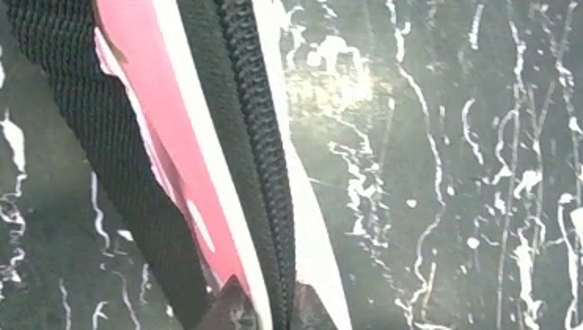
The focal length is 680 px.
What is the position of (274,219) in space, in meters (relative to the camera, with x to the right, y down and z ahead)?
(-0.003, 0.010, 0.127)

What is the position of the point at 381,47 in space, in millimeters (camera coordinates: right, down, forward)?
(53, -68, 408)

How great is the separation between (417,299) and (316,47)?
6.39 inches

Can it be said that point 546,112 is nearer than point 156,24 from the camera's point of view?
No

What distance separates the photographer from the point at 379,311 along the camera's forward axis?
40.7 centimetres

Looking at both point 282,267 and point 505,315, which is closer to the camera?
point 282,267

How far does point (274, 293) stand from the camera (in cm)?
13.0

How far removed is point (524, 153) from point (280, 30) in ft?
0.565

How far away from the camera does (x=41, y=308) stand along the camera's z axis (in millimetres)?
357

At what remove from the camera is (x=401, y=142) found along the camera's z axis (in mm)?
411

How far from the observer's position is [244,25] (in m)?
0.115

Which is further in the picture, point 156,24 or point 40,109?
point 40,109

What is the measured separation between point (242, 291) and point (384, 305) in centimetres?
29.2

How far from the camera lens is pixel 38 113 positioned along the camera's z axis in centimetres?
35.8

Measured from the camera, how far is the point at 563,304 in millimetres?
441

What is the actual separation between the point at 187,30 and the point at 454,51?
33.1cm

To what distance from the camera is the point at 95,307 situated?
36.4cm

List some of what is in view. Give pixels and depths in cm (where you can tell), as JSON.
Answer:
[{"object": "black zipper", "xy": [242, 66], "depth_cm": 11.7}, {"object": "black strap", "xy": [51, 16]}]
